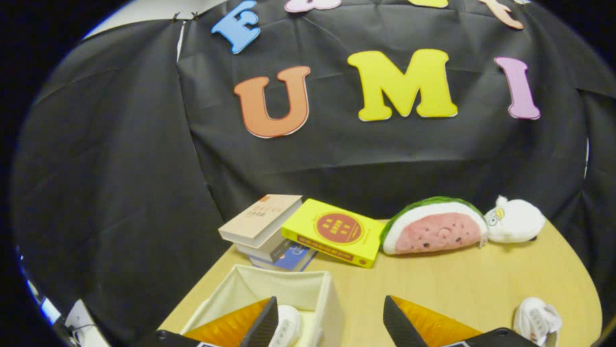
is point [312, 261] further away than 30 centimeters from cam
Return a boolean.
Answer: True
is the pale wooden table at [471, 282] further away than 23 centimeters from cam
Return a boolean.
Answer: True
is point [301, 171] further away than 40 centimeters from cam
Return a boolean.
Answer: True
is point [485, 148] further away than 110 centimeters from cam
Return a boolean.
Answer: False
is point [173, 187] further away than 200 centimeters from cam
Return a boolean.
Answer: False
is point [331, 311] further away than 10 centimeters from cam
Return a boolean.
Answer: True
